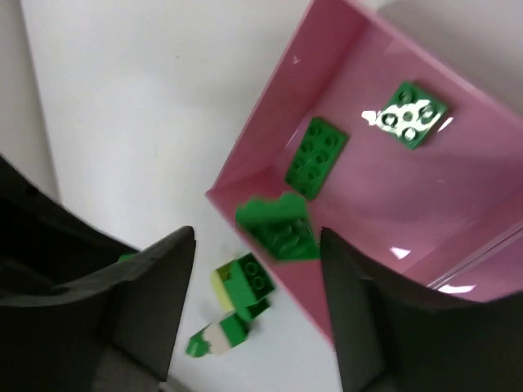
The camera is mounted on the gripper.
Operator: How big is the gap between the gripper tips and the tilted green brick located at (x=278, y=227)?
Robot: Approximately 1.5 centimeters.
